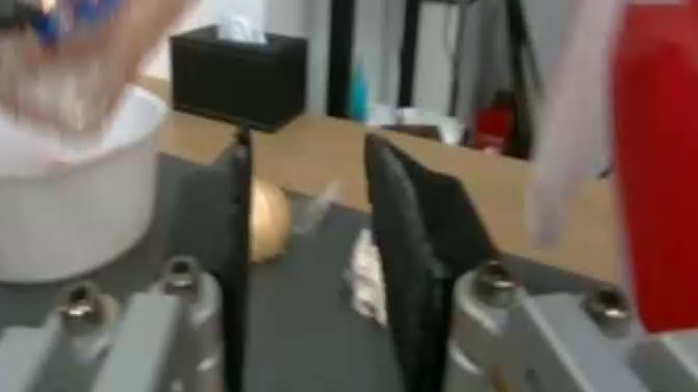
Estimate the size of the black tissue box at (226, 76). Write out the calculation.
Real size ≈ 23.6 cm
Edges: (172, 69), (305, 86)
Size in pixels = √((305 - 172)² + (86 - 69)²) = 134 px
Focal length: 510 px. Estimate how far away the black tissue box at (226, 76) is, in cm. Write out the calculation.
Distance from the camera = focal length · real size / size in pixels = 510 · 23.6 / 134 = 89.8 cm
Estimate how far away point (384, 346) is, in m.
0.405
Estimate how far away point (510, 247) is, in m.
0.523
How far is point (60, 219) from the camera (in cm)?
43.7
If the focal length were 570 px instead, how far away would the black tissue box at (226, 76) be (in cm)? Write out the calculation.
Distance from the camera = focal length · real size / size in pixels = 570 · 23.6 / 134 = 100.4 cm
